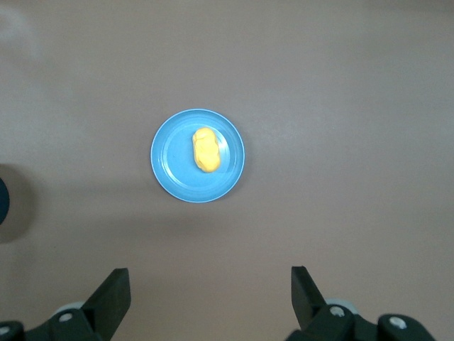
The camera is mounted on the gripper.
How far must the end effector travel sideways and vertically to aim directly at the blue plate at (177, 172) (inches)? left by 3.7in, up by 0.3in
Quick check: fingertips to the blue plate, along the approach axis, how far (inches)? 17.1in
